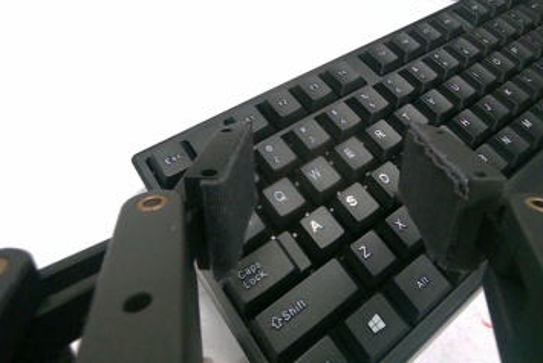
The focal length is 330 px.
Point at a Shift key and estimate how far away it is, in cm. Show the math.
Position in the image: (291, 323)
Edges: (290, 292), (322, 333)
Size in the image = sqrt((322 - 290)**2 + (333 - 292)**2) = 52 px
Physical size ~ 1.8 cm
Distance from the camera = focal length * physical size / size in the image = 330 * 1.8 / 52 = 11.4 cm
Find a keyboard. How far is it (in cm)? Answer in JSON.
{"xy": [502, 71], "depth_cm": 18.4}
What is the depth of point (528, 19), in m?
0.211
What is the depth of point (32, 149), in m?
0.156
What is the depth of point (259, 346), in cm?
11.0
